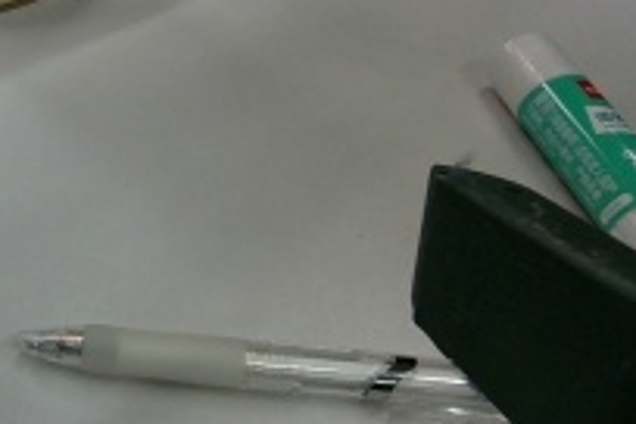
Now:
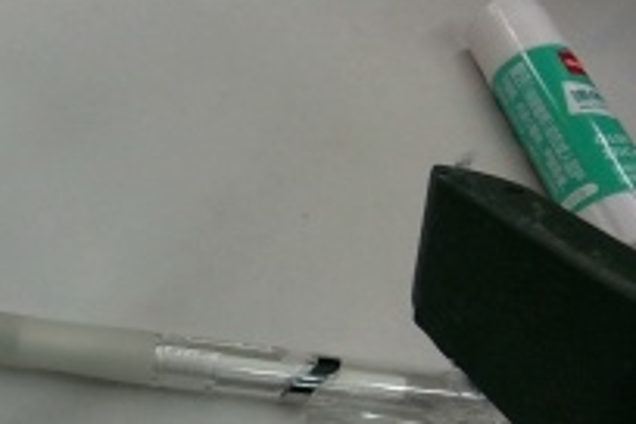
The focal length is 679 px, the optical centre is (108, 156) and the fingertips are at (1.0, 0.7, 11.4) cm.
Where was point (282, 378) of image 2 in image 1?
[364, 377]
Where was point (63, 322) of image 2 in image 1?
[159, 332]
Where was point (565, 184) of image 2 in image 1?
[601, 197]
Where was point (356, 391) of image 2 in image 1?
[435, 388]
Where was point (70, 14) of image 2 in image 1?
[123, 68]
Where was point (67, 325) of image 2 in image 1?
[163, 335]
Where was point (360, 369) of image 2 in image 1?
[435, 367]
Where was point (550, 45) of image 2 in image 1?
[567, 75]
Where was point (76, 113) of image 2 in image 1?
[137, 152]
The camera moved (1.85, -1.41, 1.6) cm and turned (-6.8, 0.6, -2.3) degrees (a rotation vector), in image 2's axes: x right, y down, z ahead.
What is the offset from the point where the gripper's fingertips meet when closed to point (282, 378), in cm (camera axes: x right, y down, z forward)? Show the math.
Same point in image 1: (364, 377)
Lens distortion: small
With the camera's turn undone = (364, 377) rotated by (6.8, -0.6, 2.3) degrees = (341, 300)
Shift in y = 300 - 378 = -78 px
Pixels from centre = 300 - 156 = 144 px
Depth = (focal length * move down - pixels from centre * move ahead) / shift = (679 * (-1.41) - 144 * 1.6) / (-78) = (-957.39 - 230.4) / (-78) = -1187.79 / (-78) = 15.2 cm
Right of the camera = (x - centre x) * depth / focal length = (282 - 108) * 15.2 / 679 = 3.9 cm
Down from the camera = (y - centre y) * depth / focal length = (378 - 156) * 15.2 / 679 = 5.0 cm
Offset = (right, down, depth) - fingertips = (3.9, 5.0, 15.2) - (1.0, 0.7, 11.4) = (2.9, 4.3, 3.8) cm
Would closing now pinch that exact spot? no
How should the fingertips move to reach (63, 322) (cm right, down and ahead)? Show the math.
Same point in image 1: (159, 332)
Lens distortion: small
With the camera's turn undone = (159, 332) rotated by (6.8, -0.6, 2.3) degrees = (145, 250)
Shift in x = 145 - 63 = 82 px
Pixels from centre = 145 - 108 = 37 px
Depth = (focal length * move right - pixels from centre * move ahead) / shift = (679 * 1.85 - 37 * 1.6) / 82 = (1256.15 - 59.2) / 82 = 1196.95 / 82 = 14.6 cm
Right of the camera = (x - centre x) * depth / focal length = (63 - 108) * 14.6 / 679 = -1.0 cm
Down from the camera = (y - centre y) * depth / focal length = (322 - 156) * 14.6 / 679 = 3.6 cm
Offset = (right, down, depth) - fingertips = (-1.0, 3.6, 14.6) - (1.0, 0.7, 11.4) = (-2.0, 2.9, 3.2) cm
Would closing now pinch that exact spot? no
